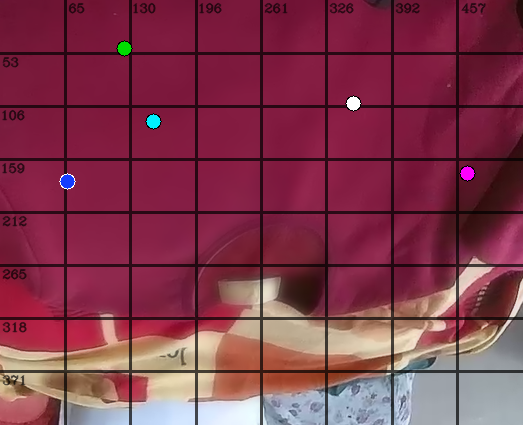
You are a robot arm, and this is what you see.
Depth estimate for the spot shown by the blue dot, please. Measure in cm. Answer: 20.0
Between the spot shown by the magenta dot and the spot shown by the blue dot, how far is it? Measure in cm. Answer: 24.6
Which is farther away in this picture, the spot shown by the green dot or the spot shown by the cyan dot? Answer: spot shown by the cyan dot
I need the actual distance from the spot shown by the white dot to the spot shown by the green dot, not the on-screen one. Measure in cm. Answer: 11.9
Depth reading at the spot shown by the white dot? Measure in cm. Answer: 21.6
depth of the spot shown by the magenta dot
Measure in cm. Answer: 26.6
